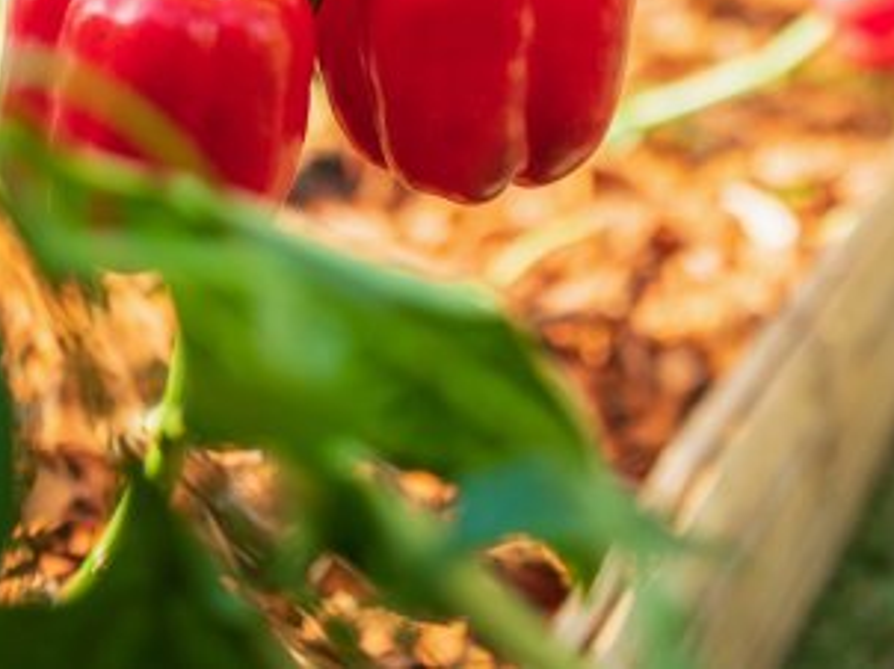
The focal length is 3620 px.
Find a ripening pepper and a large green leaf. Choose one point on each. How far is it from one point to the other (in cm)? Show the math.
Ripening pepper: at (481, 19), depth ≈ 93.6 cm
Large green leaf: at (330, 338), depth ≈ 65.2 cm
Gap in the image plane ≈ 6.4 cm
Depth gap = 93.6 - 65.2 = 28.4 cm
Straight-line distance = √(gap in the image plane² + depth gap²) = √(6.4² + 28.4²) = 29.1 cm
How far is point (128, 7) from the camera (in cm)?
87.9
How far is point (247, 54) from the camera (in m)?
0.88
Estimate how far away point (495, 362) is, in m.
0.67
